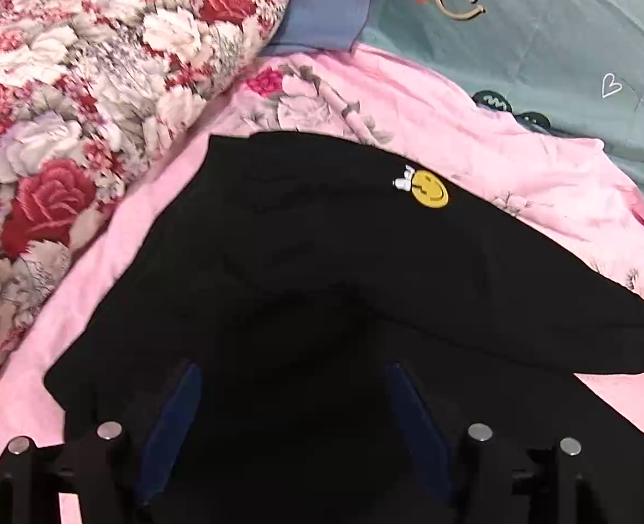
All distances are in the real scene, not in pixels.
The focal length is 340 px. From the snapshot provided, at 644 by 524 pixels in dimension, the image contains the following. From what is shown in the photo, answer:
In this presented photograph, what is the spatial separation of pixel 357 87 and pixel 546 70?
331 millimetres

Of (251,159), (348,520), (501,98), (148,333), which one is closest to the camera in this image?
(348,520)

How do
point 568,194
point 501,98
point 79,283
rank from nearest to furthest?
point 79,283
point 568,194
point 501,98

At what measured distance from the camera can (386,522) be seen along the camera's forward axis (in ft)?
0.49

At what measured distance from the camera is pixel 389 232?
0.27m

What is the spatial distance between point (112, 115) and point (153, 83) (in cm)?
5.2

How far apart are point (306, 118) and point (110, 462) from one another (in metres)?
0.36

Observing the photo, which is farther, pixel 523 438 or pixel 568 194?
pixel 568 194

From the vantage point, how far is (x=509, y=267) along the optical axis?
0.28m

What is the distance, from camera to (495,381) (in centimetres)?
22.2

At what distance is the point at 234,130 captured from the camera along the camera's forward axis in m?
0.32

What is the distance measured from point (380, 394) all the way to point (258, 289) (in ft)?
0.33

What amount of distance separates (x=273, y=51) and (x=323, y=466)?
19.27 inches

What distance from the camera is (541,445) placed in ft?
0.65

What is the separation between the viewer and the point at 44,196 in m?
0.16

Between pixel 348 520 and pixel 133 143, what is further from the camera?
pixel 133 143

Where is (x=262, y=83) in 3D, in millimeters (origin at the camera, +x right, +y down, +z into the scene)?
(-71, -226, 377)

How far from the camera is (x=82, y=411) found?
0.469 ft

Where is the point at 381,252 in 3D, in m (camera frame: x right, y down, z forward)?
(0.045, -0.007, 0.253)

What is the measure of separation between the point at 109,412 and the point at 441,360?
0.21 meters

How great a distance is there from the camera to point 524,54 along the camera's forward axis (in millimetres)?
388

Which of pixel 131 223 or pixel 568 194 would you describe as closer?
pixel 131 223

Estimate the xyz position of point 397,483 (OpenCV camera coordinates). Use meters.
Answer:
(0.048, 0.129, 0.164)
